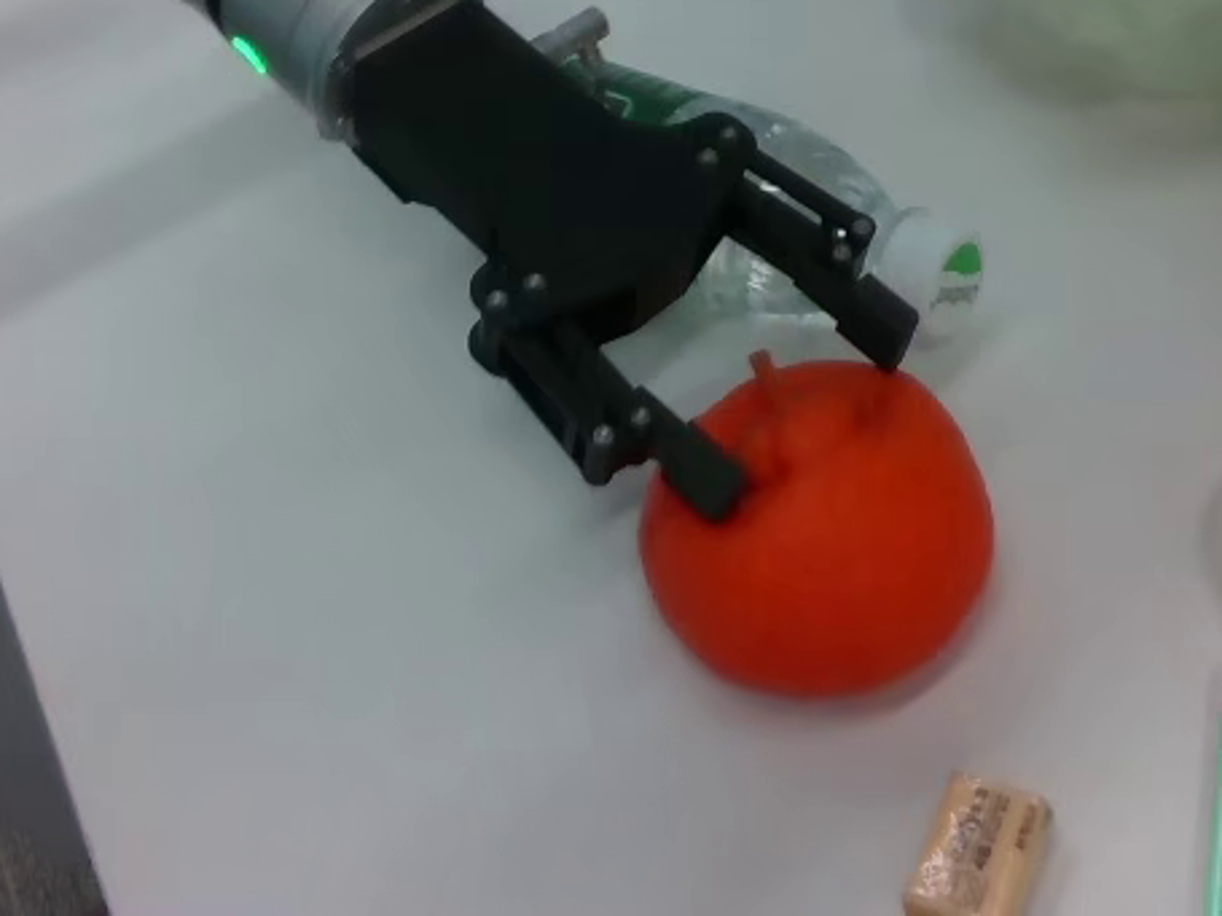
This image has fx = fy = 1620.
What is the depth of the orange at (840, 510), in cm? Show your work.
True size: about 8.5 cm
Edges: (707, 664), (936, 401)
Size in pixels = sqrt((936 - 707)^2 + (664 - 401)^2) = 349 px
Distance = focal length * true size / size in pixels = 1620 * 8.5 / 349 = 39.5 cm
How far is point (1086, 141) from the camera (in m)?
0.524
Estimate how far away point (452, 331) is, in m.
0.532
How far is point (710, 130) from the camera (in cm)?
40.0
